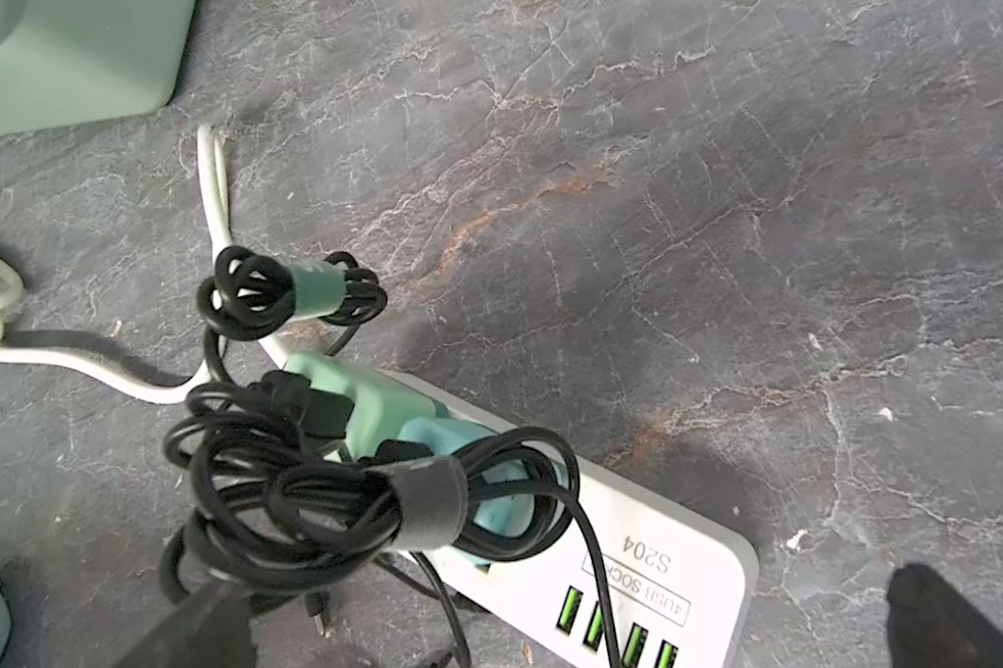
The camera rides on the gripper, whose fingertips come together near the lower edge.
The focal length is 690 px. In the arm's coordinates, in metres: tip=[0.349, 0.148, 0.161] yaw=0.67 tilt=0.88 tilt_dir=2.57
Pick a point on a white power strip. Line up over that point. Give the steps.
White power strip: at (682, 563)
Where the gripper would land: (714, 579)
Offset right in the picture: about -0.009 m
Offset up in the picture: about 0.003 m
Picture right, in the arm's axes = (cos(yaw), sin(yaw)) = (cos(0.67), sin(0.67)) = (0.784, 0.621)
Picture up, in the arm's axes = (-sin(yaw), cos(yaw)) = (-0.621, 0.784)
Move = offset right * picture right + offset up * picture up = -0.009 * (0.784, 0.621) + 0.003 * (-0.621, 0.784) = (-0.009, -0.003) m
New position = tip + move = (0.349, 0.148) + (-0.009, -0.003) = (0.340, 0.145) m
Length of the move = sqrt((-0.009)^2 + (-0.003)^2) = 0.009 m
Lined up already (within 0.02 m)? 0.009 < 0.02, so yes
